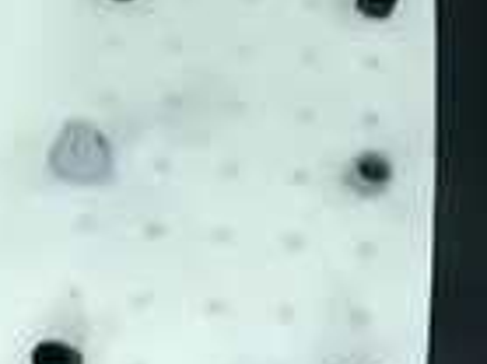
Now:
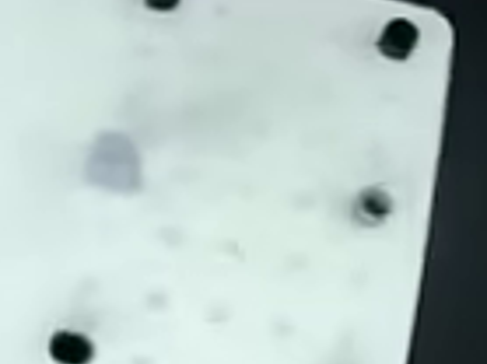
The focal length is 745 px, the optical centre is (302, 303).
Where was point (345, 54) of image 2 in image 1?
[322, 18]
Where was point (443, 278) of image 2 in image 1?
[457, 244]
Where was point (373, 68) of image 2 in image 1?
[354, 29]
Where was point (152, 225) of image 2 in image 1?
[135, 222]
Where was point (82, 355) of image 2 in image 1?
out of view
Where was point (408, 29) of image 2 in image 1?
out of view
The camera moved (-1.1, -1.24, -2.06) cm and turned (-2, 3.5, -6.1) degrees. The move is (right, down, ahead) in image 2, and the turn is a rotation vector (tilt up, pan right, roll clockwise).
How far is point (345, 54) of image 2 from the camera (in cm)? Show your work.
Match in image 1: (322, 18)
Lens distortion: too large to triangulate
Depth by eye ≈ 23.9 cm
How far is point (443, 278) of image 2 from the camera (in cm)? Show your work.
Match in image 1: (457, 244)
Lens distortion: small
With the camera's turn undone = (457, 244) rotated by (2, -3.5, 6.1) degrees = (417, 233)
Disparity in y = 233 - 278 = -45 px
Pixels from centre = 233 - 303 = -70 px
Depth = (focal length * move down - pixels from centre * move ahead) / disparity = (745 * (-1.24) - (-70) * (-2.06)) / (-45) = (-923.8 - 144.2) / (-45) = -1068 / (-45) = 23.7 cm
